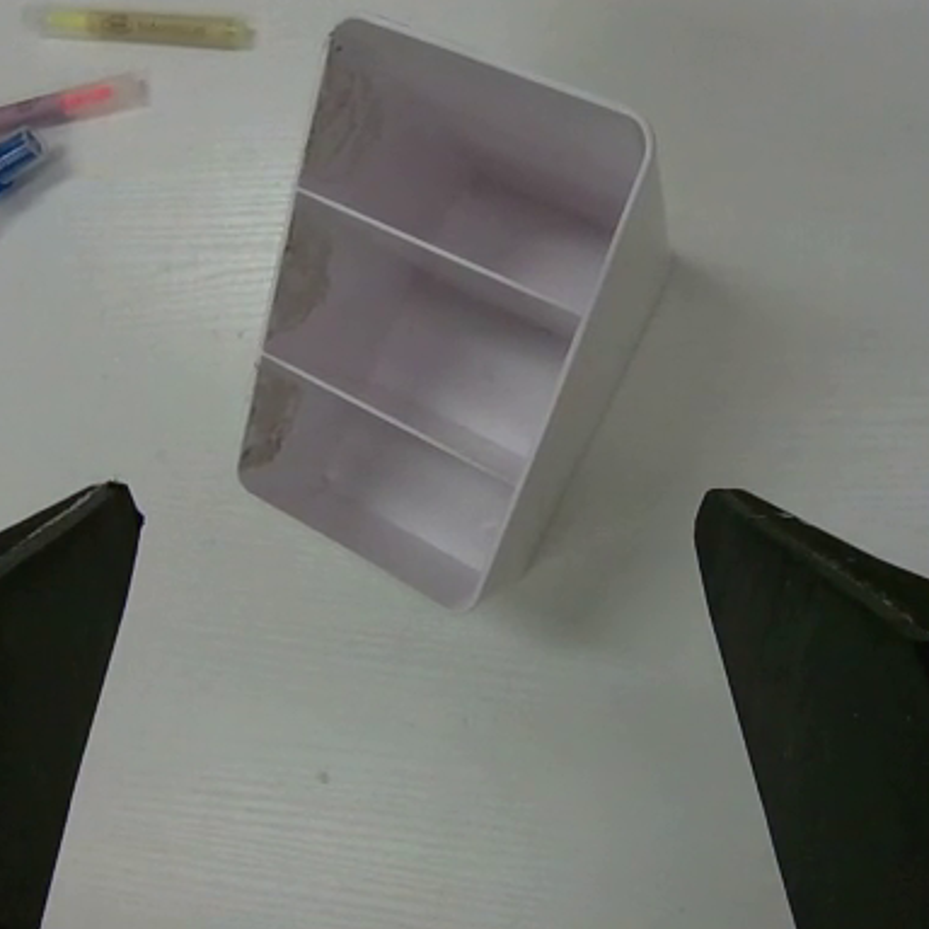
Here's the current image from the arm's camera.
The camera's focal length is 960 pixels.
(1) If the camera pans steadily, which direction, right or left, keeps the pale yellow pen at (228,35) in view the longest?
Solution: left
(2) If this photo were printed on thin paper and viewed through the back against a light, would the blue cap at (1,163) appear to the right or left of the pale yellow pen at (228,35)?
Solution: right
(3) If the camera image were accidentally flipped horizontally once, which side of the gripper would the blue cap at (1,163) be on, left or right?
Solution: right
